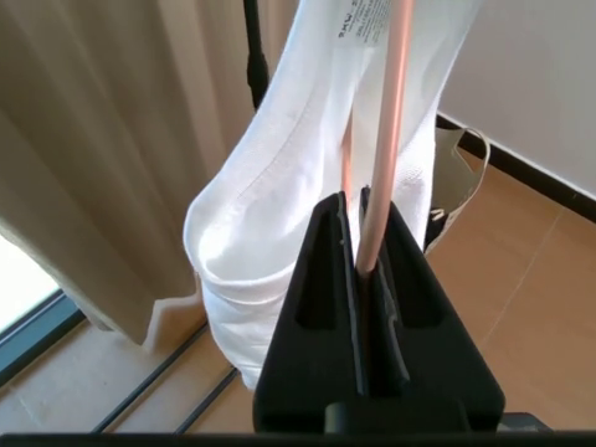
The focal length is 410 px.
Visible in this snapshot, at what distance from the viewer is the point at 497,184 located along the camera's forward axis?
1.461 m

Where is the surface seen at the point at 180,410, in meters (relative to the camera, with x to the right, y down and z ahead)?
(-0.308, 0.495, 1.084)

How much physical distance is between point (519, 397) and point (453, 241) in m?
0.508

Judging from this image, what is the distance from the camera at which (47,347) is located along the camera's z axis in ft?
3.926

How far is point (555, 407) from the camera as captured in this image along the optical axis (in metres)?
1.018

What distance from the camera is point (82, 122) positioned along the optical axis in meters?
0.677

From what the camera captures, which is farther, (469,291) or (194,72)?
(469,291)

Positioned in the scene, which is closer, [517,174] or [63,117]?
[63,117]

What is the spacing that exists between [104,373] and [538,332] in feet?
4.086

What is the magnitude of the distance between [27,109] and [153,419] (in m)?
0.810

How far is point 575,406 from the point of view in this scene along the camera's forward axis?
101.6cm

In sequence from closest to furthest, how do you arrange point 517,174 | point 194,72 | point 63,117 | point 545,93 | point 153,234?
1. point 63,117
2. point 194,72
3. point 153,234
4. point 545,93
5. point 517,174

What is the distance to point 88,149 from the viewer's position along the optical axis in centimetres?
72.3

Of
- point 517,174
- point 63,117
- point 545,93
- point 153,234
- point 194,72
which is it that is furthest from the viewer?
point 517,174

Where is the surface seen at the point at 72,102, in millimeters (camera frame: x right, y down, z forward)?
(-350, -189, 649)

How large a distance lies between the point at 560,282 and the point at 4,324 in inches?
65.14

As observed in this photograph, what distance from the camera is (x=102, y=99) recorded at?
72.4cm

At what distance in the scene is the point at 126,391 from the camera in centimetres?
112.1

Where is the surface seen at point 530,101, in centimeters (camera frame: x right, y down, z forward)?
(72.8, -38.3, 121.3)

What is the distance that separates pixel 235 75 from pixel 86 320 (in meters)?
0.873

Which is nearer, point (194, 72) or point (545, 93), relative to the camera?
point (194, 72)

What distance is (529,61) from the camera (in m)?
1.145

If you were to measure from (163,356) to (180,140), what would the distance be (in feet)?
2.113
